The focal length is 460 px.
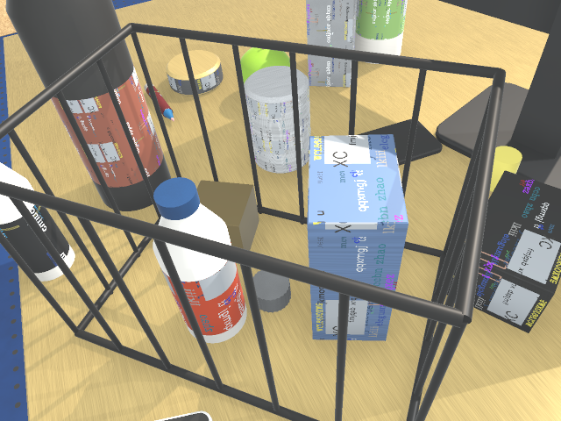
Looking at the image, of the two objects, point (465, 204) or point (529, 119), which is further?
point (529, 119)

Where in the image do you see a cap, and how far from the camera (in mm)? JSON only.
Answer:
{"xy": [272, 291], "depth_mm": 432}

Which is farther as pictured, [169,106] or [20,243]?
[169,106]

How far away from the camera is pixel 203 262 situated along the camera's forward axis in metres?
0.34

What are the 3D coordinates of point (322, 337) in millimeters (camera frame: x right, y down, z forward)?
(37, 114, 415)

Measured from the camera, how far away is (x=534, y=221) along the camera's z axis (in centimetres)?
41.1

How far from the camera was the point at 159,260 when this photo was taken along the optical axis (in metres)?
0.35

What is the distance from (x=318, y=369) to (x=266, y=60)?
16.41 inches

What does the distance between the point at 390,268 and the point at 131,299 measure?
0.18 metres

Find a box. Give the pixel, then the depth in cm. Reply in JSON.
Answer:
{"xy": [519, 251], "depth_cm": 39.0}

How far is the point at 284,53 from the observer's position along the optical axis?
0.65 metres

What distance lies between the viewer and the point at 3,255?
1.41m

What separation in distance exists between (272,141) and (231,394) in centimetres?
27.9

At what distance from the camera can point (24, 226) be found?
17.02 inches

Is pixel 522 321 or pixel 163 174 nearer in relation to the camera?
pixel 522 321

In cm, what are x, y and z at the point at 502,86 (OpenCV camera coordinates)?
(14.6, -8.1, 30.2)

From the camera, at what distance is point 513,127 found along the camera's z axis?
58.7 cm

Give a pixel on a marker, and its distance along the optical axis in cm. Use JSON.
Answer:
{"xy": [162, 103], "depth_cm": 67.5}

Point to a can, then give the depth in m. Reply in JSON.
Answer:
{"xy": [277, 117], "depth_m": 0.509}

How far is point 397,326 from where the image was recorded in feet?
1.39

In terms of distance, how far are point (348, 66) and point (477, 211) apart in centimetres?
48.7
